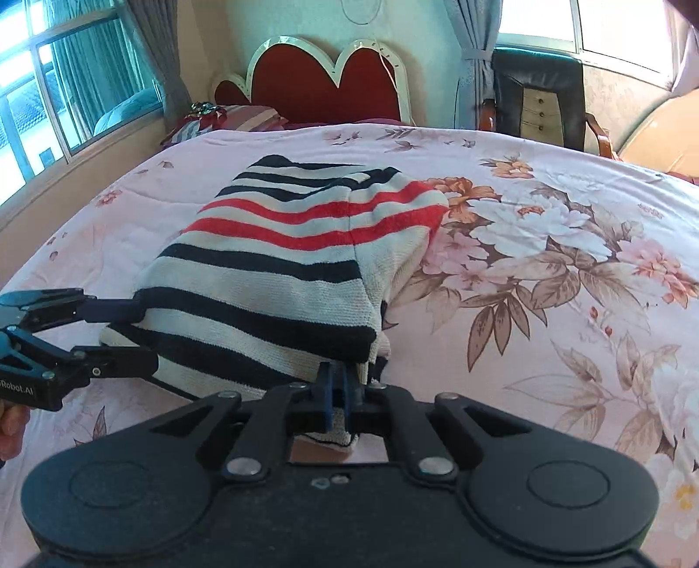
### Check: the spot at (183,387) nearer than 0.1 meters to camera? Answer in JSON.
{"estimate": false}

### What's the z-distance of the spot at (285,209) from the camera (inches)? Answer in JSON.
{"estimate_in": 10.9}

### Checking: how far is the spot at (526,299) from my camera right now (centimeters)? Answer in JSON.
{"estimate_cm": 20.6}

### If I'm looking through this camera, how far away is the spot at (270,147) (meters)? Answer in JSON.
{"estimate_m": 0.568}

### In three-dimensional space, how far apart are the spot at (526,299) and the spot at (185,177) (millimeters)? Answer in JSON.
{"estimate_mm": 577}

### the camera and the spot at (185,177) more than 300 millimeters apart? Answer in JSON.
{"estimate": true}

